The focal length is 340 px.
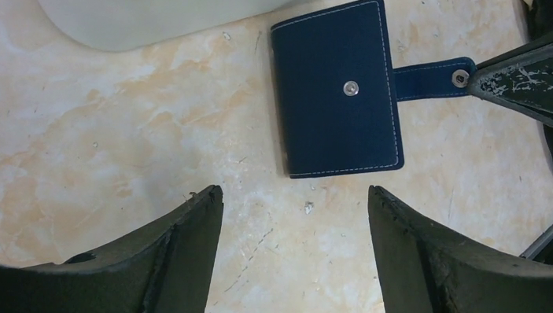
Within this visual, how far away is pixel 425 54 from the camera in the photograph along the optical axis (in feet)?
1.044

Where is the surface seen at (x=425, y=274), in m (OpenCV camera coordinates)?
(0.037, 0.029, 0.083)

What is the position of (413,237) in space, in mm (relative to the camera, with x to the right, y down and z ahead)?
(37, 22, 91)

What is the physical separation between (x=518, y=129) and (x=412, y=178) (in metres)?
0.212

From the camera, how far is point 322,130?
0.212 metres

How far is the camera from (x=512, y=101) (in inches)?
6.48

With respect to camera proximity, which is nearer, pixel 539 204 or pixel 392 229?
pixel 392 229

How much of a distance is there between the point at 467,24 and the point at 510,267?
37.6 centimetres

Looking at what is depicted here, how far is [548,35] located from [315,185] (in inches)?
6.31

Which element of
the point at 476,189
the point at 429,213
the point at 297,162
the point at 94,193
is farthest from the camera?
the point at 476,189

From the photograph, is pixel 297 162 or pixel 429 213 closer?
pixel 297 162

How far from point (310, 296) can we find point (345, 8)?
195 millimetres

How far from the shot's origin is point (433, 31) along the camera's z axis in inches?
12.84

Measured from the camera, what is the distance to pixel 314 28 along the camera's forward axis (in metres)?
0.208

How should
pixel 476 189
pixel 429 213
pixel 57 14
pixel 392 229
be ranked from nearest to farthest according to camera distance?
pixel 392 229
pixel 57 14
pixel 429 213
pixel 476 189

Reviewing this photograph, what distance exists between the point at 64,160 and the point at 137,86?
0.053 meters

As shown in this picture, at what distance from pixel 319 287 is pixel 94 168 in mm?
168

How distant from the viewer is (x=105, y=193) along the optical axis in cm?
18.3

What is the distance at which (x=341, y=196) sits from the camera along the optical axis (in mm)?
261

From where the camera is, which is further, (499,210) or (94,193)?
(499,210)

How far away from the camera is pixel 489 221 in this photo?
0.362 metres

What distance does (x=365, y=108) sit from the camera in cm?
20.0

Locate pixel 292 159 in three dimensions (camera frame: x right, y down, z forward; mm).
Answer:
(11, 2, 224)
